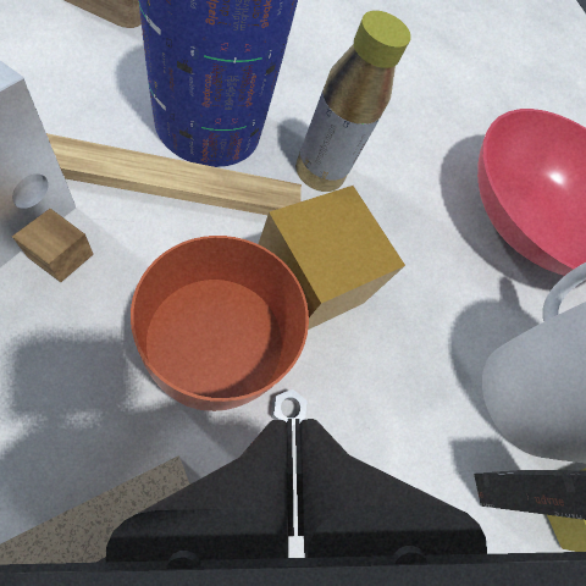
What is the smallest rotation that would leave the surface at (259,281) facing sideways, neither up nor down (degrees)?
3°
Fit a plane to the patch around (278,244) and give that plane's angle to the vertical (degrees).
1°
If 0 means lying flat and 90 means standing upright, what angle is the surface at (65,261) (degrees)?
90°
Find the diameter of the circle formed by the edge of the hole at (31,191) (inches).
1 inch
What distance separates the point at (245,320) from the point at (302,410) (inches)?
3 inches
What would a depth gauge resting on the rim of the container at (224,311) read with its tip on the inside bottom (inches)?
2 inches
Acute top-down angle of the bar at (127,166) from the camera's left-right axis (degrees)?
2°
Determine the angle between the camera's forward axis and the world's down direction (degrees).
28°
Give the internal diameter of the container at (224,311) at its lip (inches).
3 inches
